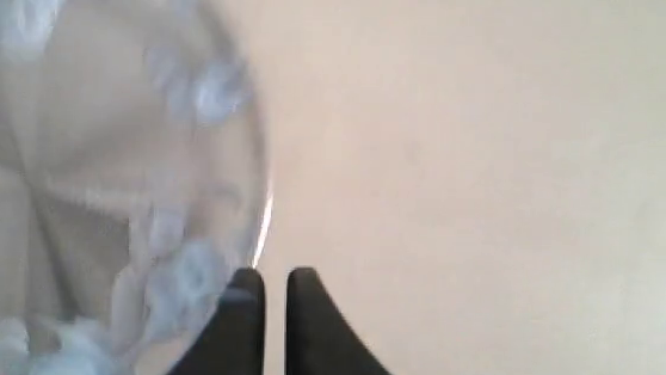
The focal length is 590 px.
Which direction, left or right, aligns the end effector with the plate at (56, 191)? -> Left.
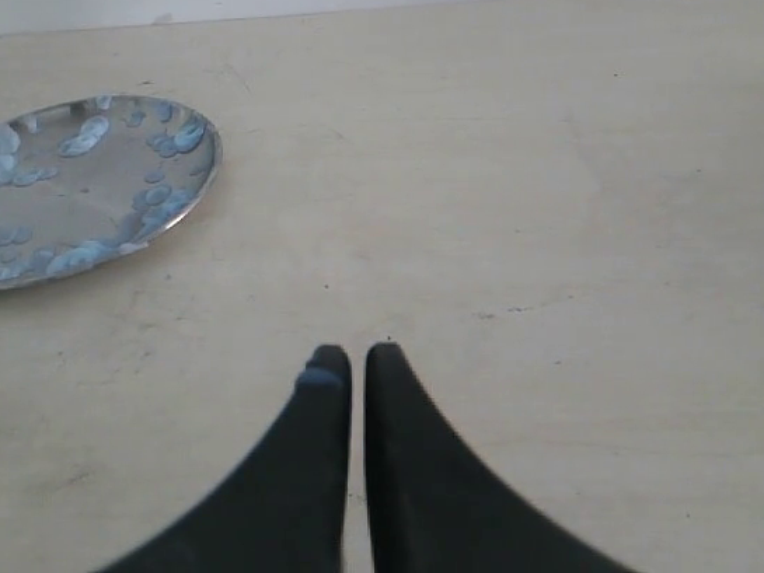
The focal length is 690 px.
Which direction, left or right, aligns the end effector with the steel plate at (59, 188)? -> Left.
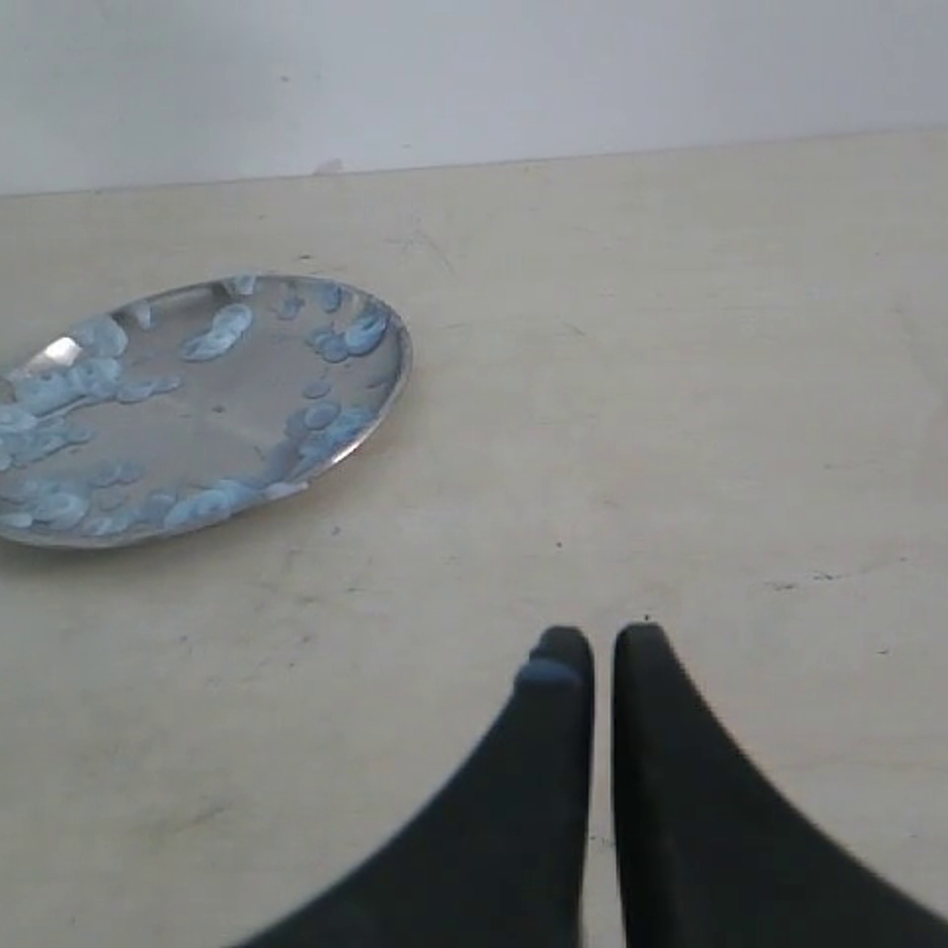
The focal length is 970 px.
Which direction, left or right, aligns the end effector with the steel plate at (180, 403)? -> Left.
